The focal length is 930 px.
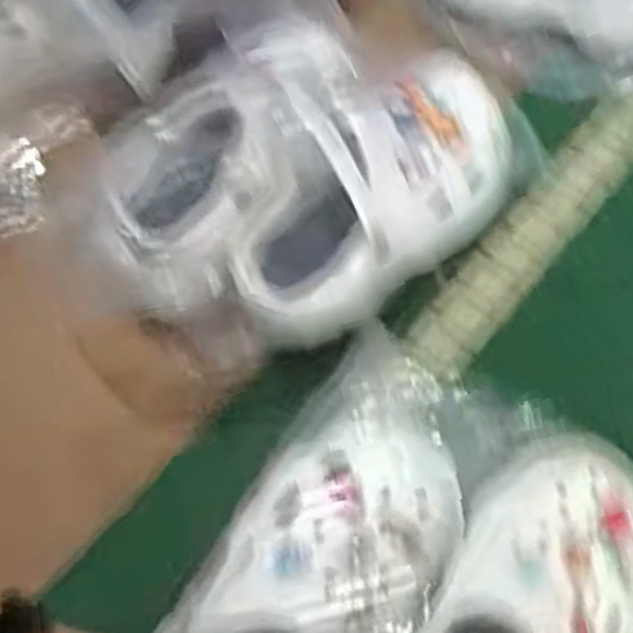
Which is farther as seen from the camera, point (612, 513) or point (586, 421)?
point (586, 421)

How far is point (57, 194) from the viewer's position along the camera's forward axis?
73.1 centimetres

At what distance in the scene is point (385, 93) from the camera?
68.2cm

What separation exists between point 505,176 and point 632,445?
0.224m

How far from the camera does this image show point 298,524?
583mm

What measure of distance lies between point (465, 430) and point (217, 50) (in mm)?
329

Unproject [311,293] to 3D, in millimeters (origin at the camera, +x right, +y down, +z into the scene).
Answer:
(-2, -17, 668)

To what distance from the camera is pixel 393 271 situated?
69.0 cm

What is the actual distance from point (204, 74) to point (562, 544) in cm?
41.0

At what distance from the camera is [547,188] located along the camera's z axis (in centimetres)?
72.9

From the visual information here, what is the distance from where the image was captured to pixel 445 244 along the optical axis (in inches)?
27.62

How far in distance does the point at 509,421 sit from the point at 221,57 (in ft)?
1.089

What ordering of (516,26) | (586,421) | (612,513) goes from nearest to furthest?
(612,513), (586,421), (516,26)

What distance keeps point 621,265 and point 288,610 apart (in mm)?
377

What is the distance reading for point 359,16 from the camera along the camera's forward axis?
823 millimetres

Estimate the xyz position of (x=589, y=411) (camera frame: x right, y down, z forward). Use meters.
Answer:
(0.200, 0.070, 0.669)

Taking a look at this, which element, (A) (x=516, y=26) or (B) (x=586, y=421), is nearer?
(B) (x=586, y=421)

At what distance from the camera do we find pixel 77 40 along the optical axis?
0.770 metres

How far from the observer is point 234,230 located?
0.686m

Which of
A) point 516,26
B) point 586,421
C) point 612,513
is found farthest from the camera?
point 516,26

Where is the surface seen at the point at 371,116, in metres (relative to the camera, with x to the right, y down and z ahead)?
(0.041, -0.145, 0.668)

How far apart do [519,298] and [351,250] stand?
0.140 metres
